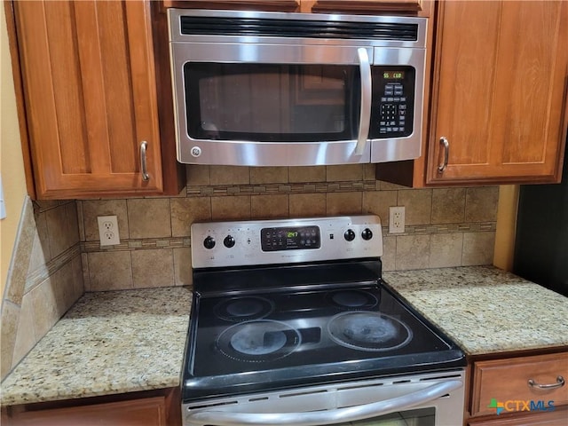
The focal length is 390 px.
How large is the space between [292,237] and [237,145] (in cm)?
52

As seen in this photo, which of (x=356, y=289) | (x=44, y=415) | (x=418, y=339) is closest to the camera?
(x=44, y=415)

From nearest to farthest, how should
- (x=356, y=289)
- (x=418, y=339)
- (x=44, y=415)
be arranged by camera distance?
(x=44, y=415) → (x=418, y=339) → (x=356, y=289)

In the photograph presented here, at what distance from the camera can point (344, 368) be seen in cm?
99

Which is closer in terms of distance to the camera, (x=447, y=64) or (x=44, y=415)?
(x=44, y=415)

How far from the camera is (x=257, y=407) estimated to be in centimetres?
96

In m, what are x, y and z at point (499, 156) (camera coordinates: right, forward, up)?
(0.72, 1.29, 0.19)

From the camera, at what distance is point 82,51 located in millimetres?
1037

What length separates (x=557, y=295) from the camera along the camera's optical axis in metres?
1.39

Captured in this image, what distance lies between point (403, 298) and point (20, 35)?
141 cm

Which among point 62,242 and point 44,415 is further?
point 62,242

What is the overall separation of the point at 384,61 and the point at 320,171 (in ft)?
1.72

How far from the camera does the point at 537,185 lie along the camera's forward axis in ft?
5.14

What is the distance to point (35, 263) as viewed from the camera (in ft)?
3.61

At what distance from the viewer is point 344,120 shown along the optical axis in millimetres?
1131

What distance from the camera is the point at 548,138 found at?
1308 mm

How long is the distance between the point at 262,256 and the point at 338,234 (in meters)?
0.31

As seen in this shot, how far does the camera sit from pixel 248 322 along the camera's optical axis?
1268 mm

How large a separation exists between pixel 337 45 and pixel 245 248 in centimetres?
77

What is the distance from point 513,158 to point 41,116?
4.76 ft

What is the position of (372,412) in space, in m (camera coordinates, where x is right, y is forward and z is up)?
(0.22, 0.98, -0.50)

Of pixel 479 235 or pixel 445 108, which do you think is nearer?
pixel 445 108

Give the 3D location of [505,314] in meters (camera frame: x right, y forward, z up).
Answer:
(0.71, 1.24, -0.32)
